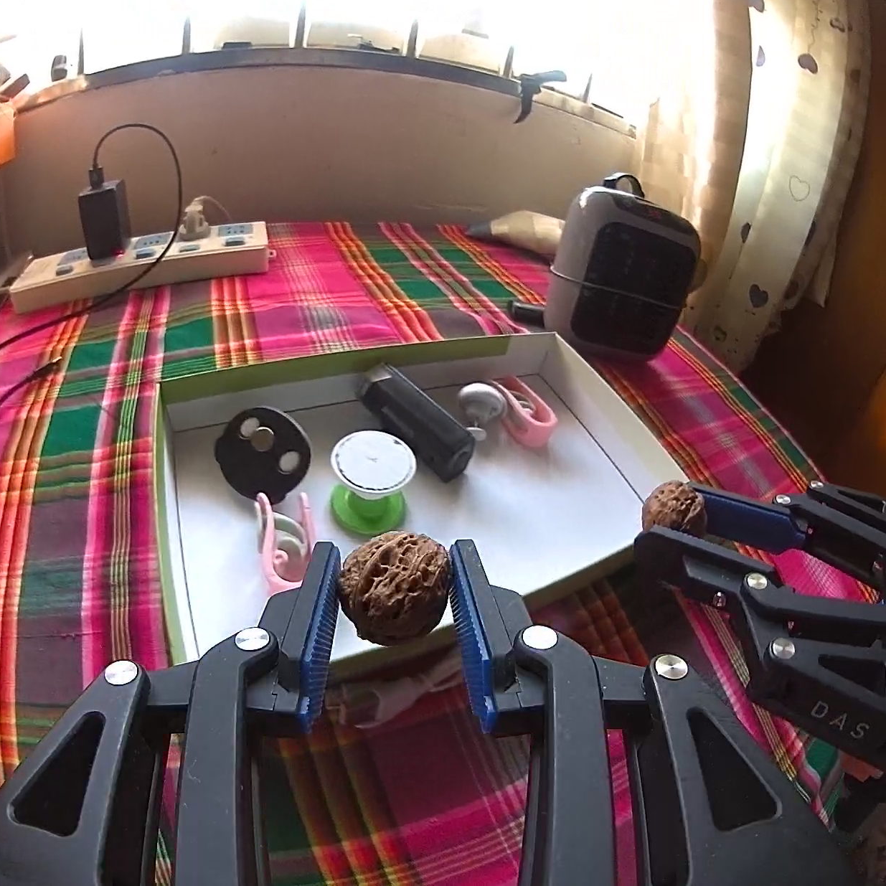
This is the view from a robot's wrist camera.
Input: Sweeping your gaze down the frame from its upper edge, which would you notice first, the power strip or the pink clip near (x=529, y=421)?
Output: the power strip
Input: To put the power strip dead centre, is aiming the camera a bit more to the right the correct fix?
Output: no
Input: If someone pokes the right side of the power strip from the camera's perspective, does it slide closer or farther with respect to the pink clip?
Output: farther
